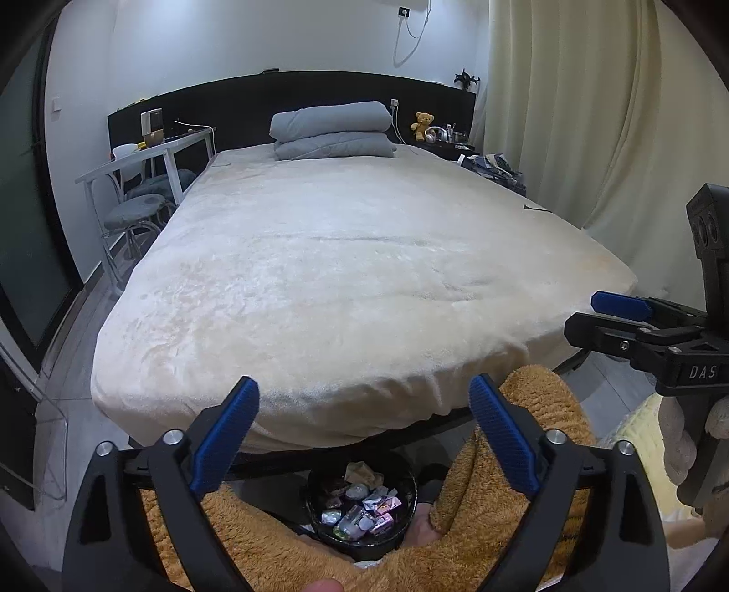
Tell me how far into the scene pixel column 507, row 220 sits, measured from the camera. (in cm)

81.6 centimeters

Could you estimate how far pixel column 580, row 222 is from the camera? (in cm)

118.9 centimeters

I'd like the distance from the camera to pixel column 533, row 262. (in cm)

60.5 centimeters

